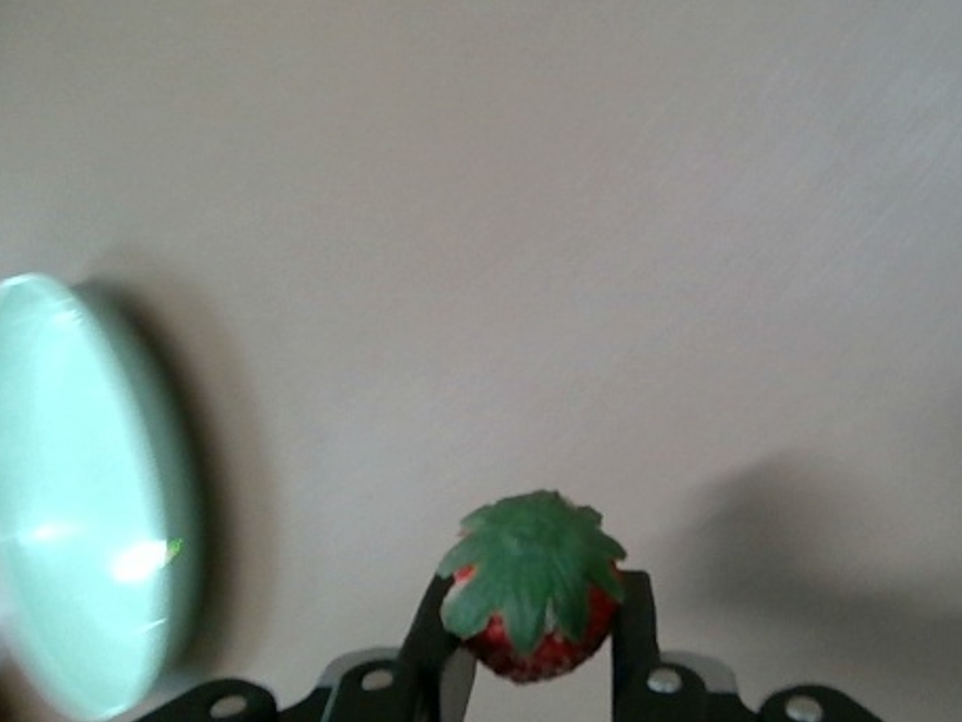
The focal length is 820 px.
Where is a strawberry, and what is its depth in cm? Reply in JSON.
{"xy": [534, 604], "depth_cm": 13.9}
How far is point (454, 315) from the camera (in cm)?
23.8
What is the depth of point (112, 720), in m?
0.41
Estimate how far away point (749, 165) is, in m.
0.18
